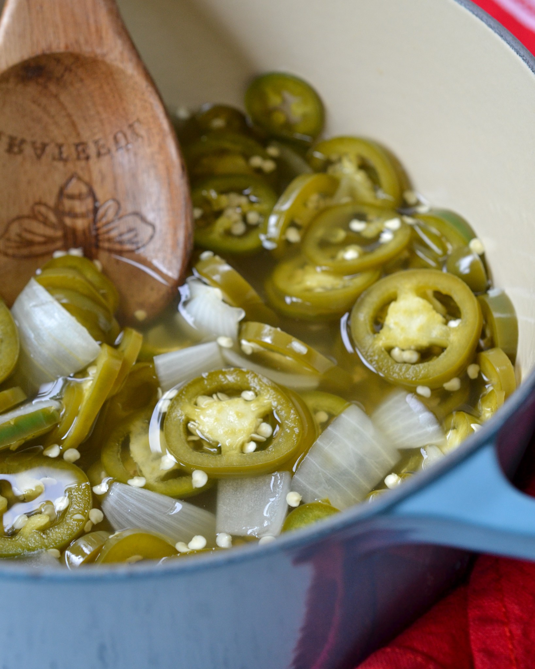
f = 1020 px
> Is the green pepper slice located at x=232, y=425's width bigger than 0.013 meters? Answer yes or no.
Yes.
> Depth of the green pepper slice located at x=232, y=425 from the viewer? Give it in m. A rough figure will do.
0.22
